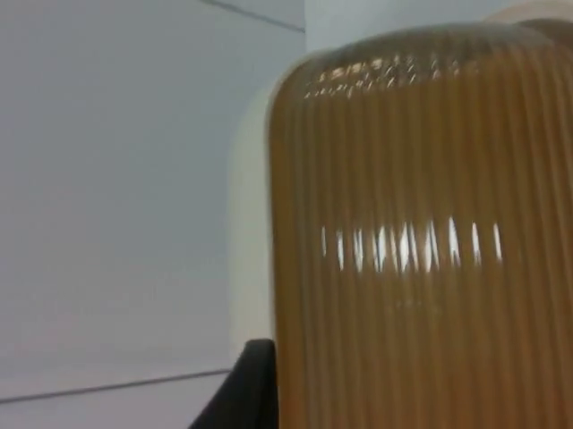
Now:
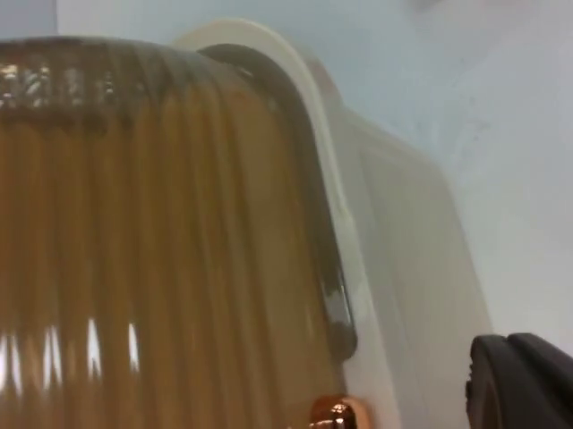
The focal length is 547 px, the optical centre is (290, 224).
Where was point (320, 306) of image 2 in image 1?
out of view
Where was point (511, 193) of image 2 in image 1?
out of view
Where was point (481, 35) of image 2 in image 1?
out of view
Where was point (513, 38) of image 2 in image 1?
out of view
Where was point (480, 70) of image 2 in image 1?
out of view
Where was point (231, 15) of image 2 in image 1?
out of view
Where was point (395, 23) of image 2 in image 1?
out of view
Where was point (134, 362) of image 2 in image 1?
[497, 240]
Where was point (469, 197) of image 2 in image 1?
out of view
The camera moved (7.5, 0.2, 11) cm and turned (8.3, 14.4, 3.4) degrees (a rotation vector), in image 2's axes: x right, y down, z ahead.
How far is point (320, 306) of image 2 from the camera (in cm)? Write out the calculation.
Match in image 1: out of view, so can't triangulate
Depth ≈ 17.4 cm
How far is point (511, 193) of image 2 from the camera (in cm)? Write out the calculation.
Match in image 1: out of view, so can't triangulate
Depth ≈ 26.7 cm
